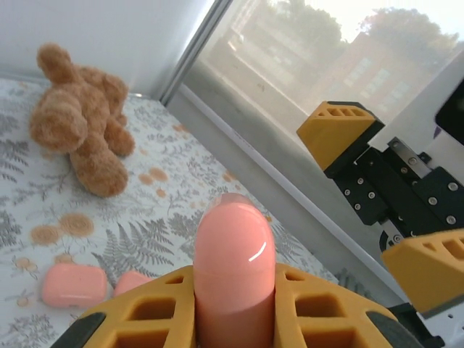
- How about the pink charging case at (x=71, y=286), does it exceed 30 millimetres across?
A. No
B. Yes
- B.
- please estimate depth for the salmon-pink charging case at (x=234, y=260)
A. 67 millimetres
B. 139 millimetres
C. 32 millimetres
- A.
